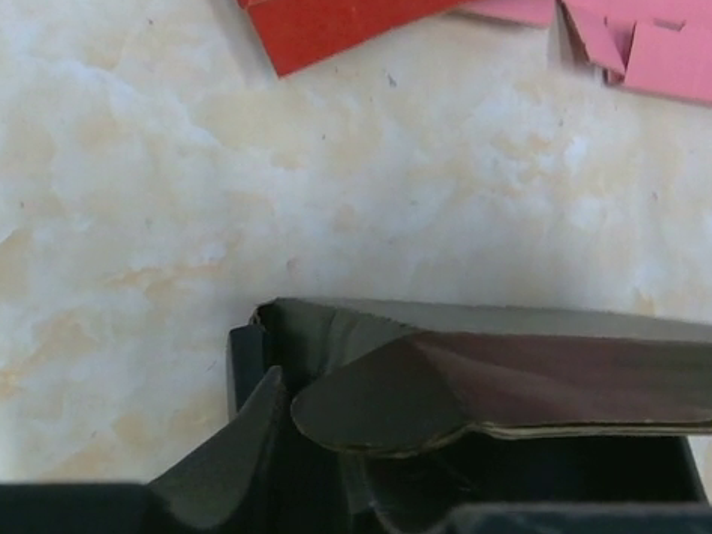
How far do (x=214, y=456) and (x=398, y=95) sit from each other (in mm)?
148

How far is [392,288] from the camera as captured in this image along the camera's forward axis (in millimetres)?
203

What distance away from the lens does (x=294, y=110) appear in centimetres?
19.5

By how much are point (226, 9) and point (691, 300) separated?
19.6 centimetres

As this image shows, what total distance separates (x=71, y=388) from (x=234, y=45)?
0.107 metres

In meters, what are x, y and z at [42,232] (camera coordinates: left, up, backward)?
(0.082, 0.009, -0.164)

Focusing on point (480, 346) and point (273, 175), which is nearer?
point (480, 346)

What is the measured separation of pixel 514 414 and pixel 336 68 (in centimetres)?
14.5

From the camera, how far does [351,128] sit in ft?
0.663

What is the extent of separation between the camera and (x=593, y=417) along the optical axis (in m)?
0.085

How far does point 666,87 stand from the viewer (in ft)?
0.812

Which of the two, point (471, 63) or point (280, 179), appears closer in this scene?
point (280, 179)

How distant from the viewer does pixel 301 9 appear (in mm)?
180

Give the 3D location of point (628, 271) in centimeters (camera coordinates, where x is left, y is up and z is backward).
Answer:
(-9.8, -0.2, -24.1)

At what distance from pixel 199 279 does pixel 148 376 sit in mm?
30

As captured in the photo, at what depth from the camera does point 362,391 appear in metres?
0.102

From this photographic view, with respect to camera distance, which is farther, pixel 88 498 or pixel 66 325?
pixel 66 325

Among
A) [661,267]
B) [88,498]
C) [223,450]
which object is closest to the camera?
[88,498]

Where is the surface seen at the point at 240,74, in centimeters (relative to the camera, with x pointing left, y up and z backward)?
(3.4, 5.6, -18.9)

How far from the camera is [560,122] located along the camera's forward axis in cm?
23.5

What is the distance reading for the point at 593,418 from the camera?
0.085 meters

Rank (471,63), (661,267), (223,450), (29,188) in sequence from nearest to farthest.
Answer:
1. (223,450)
2. (29,188)
3. (471,63)
4. (661,267)

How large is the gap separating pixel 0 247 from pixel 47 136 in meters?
0.032
